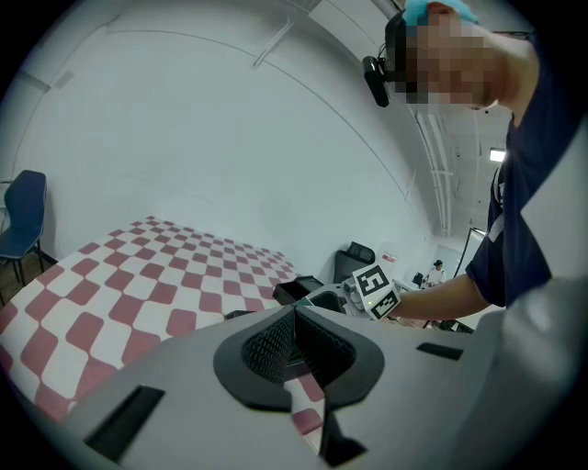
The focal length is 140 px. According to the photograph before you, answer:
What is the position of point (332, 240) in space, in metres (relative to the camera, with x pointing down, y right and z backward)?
(0.054, 0.385, -1.358)

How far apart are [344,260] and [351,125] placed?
4.420ft

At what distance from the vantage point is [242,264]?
658 millimetres

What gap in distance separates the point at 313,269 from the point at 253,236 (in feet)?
2.295

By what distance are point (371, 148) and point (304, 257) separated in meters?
1.378

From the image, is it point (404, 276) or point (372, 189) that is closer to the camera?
point (372, 189)

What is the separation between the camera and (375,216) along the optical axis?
156.5cm

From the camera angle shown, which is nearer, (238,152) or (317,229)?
(238,152)

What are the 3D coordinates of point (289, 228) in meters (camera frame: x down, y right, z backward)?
(-0.061, -0.031, -1.118)

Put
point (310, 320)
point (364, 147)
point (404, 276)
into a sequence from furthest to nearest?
1. point (404, 276)
2. point (364, 147)
3. point (310, 320)

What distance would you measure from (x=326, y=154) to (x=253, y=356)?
1.288m

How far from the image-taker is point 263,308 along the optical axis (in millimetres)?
419

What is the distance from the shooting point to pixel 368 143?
1216mm

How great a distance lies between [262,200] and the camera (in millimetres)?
960

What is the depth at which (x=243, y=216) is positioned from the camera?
935 millimetres

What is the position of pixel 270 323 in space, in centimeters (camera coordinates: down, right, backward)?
(5.0, -1.3, -7.1)

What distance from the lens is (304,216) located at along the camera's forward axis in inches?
44.99

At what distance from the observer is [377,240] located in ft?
5.685

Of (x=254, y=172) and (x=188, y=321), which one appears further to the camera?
(x=254, y=172)

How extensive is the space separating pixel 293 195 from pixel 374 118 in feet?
4.461

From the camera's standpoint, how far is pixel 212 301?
34.9cm

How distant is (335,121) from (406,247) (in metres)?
2.637

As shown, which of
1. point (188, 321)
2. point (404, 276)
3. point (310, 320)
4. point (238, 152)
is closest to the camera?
point (310, 320)
